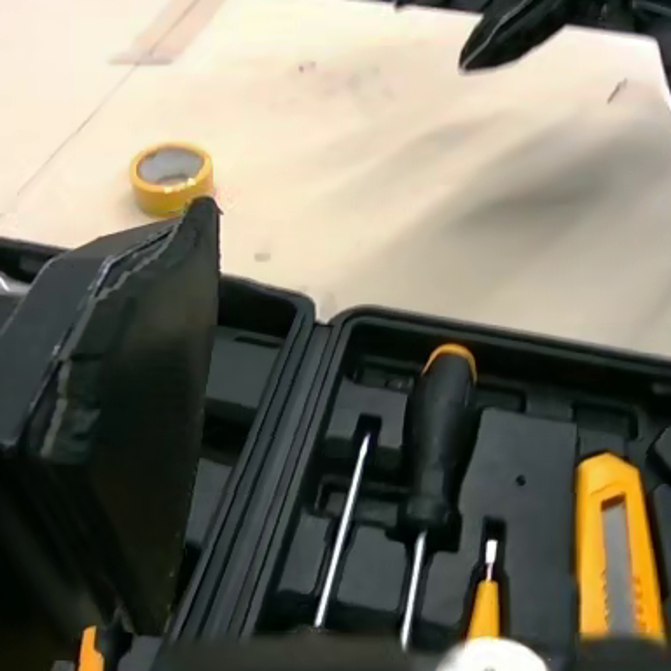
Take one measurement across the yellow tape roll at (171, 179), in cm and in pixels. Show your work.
Real size ~ 4.4 cm
Edges: (131, 179), (212, 179)
Size in pixels = 212 - 131 = 81 px
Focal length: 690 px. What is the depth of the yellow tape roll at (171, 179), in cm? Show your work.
Distance = focal length * real size / size in pixels = 690 * 4.4 / 81 = 37.5 cm
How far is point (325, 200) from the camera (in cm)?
42.0
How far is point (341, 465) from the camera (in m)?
0.26
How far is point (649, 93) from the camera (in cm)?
56.1
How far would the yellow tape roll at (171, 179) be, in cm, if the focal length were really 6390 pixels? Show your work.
Distance = focal length * real size / size in pixels = 6390 * 4.4 / 81 = 347.1 cm
